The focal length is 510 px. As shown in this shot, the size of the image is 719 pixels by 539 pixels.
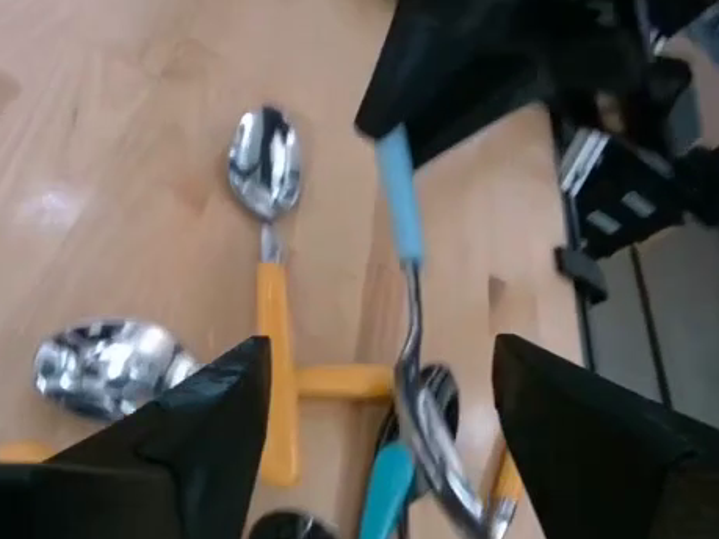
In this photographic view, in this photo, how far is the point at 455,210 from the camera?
1.170 ft

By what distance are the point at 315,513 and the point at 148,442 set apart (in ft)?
0.551

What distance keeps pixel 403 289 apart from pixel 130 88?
178 mm

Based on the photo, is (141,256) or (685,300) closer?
(141,256)

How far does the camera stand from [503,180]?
0.413 metres

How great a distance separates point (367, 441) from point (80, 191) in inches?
6.63

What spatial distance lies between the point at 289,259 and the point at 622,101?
159 millimetres

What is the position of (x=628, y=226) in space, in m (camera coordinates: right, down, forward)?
(0.322, -0.052, 0.628)

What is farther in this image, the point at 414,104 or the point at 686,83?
the point at 686,83

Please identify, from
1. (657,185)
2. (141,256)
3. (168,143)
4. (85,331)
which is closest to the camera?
(85,331)

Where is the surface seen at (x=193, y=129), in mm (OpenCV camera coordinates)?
(-86, -72, 256)

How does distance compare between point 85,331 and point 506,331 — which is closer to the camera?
point 85,331

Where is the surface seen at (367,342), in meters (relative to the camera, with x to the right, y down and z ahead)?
(0.004, 0.037, 0.262)

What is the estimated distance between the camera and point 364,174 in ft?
1.042

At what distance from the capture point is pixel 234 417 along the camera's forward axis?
7.7cm

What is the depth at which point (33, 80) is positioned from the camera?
0.216 m

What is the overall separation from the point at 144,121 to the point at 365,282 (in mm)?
139

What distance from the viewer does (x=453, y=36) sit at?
14.6 cm

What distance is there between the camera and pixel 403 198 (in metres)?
0.145

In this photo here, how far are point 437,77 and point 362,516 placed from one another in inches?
6.86

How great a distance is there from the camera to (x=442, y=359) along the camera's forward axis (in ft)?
0.945

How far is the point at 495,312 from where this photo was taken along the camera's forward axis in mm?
334

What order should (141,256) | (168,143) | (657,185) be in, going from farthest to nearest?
(657,185) → (168,143) → (141,256)
